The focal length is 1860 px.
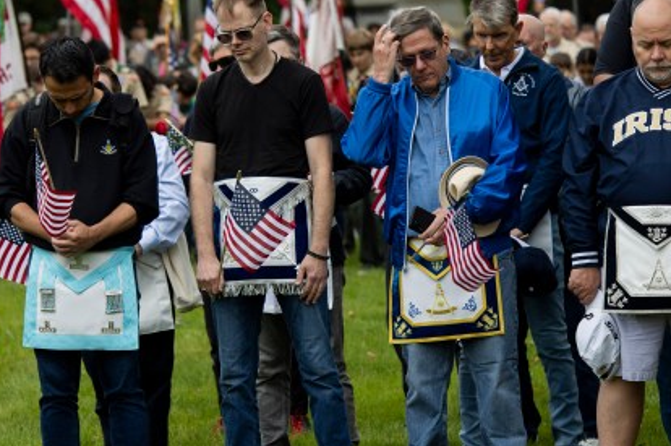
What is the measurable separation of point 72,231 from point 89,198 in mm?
180

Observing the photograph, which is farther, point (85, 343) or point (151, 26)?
point (151, 26)

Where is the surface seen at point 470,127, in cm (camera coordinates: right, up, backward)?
(61, 43, -836)

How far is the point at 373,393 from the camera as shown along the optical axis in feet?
38.4

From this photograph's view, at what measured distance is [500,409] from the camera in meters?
8.40

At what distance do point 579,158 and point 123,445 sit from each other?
245cm

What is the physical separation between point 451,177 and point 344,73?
31.1 ft

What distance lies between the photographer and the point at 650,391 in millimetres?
11391

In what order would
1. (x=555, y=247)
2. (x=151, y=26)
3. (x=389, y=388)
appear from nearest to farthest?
(x=555, y=247), (x=389, y=388), (x=151, y=26)

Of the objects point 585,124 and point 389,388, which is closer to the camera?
point 585,124

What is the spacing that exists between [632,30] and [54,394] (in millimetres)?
3096

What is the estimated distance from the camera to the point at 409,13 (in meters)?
8.45

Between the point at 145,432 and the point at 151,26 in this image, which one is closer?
the point at 145,432

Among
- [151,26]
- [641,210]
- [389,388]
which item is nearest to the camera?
[641,210]

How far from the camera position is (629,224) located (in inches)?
321

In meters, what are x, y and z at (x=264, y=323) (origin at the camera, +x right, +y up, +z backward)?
(-0.35, -0.51, -9.40)

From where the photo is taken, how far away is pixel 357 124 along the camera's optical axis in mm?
8532

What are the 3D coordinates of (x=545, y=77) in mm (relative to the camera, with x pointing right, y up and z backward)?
(1048, 728, -9252)

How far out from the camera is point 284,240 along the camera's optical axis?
27.1ft

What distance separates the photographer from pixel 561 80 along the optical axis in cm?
932

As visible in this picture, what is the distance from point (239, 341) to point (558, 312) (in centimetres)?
199

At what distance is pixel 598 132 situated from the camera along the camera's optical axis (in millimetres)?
8285

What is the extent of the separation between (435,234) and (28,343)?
1.94 meters
